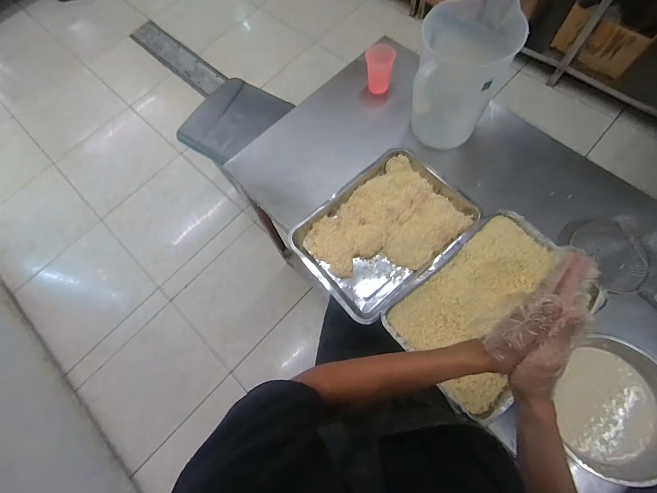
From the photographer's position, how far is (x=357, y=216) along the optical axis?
30.33 inches

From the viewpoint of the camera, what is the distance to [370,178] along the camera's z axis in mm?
804

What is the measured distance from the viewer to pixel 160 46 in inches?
88.75

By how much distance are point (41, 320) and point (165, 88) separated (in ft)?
5.19

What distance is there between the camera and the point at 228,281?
1.60 metres

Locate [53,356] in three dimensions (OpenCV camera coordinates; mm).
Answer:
(-1361, 544, 1575)

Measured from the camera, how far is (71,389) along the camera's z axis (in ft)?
4.84

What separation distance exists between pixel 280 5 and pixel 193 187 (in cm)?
147.0

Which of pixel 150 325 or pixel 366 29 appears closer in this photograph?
pixel 150 325

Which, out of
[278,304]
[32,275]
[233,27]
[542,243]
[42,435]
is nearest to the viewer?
[542,243]

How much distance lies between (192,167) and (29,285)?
1.06m

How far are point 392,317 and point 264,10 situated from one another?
2491 millimetres

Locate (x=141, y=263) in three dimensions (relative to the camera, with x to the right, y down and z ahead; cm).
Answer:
(-102.7, 9.4, 174.8)

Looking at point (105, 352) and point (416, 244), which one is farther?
point (105, 352)

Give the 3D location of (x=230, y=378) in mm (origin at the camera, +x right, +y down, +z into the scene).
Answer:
(-451, 609, 1468)

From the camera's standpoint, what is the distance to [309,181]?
2.664 feet

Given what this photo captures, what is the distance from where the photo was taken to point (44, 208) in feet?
6.05

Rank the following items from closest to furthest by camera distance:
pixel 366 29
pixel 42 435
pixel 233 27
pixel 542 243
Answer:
pixel 542 243 → pixel 42 435 → pixel 366 29 → pixel 233 27

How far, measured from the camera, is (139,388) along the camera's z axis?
4.888 ft

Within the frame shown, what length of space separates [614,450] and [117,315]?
193.7 cm

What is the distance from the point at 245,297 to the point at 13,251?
4.511ft

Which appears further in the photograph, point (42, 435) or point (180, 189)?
point (180, 189)

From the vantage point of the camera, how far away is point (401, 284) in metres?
0.71
